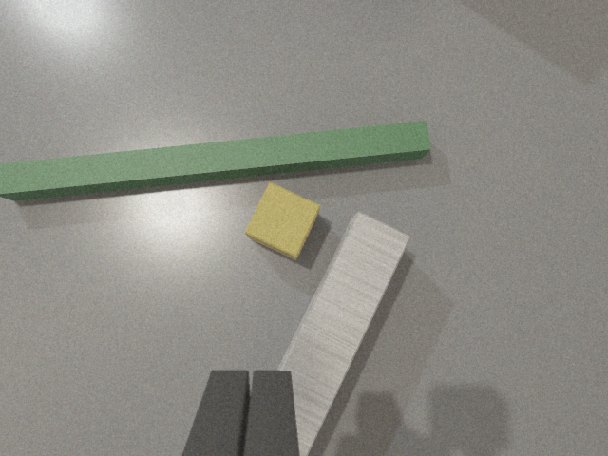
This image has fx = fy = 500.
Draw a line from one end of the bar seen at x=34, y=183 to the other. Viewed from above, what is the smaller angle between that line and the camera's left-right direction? 6°
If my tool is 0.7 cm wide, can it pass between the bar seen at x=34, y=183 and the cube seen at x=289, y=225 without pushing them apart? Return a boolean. True
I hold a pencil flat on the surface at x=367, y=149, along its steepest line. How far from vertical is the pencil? 90°
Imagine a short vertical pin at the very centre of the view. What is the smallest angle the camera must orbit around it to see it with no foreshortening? 83°
